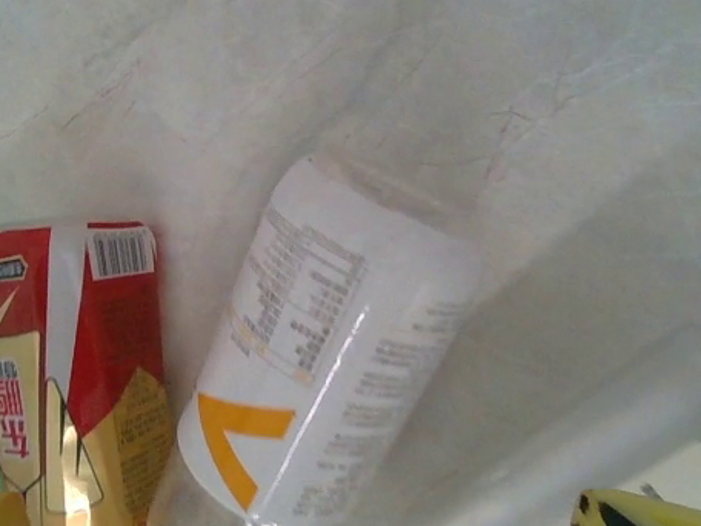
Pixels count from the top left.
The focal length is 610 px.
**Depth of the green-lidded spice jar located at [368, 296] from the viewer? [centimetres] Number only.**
not in frame

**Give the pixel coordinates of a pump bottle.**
pump bottle not visible

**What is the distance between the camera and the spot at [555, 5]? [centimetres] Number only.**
19.5

